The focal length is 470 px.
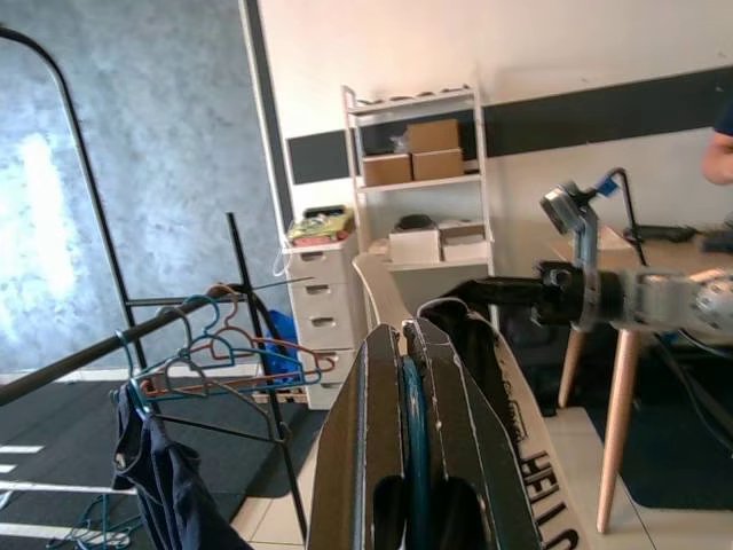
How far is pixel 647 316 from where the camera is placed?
42.3cm

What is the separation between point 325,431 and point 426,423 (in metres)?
0.016

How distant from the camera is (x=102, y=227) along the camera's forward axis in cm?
90.2

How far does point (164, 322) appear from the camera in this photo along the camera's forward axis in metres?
0.652

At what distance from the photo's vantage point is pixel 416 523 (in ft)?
0.213

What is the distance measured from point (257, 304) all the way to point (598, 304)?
0.629 meters

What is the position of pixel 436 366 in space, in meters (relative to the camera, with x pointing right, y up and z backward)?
(0.012, -0.017, -0.084)

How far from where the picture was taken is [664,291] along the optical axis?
412 millimetres

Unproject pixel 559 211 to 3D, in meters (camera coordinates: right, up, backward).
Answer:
(0.175, 0.057, -0.433)

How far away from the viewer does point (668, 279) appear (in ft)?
1.358

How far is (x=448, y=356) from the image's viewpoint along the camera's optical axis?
8.7 centimetres

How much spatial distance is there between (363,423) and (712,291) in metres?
0.438

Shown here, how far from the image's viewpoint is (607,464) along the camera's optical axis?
1.122 metres

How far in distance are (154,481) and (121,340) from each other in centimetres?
17.9

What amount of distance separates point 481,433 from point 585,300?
0.386m

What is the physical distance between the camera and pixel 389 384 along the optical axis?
3.17 inches

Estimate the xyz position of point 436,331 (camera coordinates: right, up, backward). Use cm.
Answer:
(1.4, -1.3, -9.8)
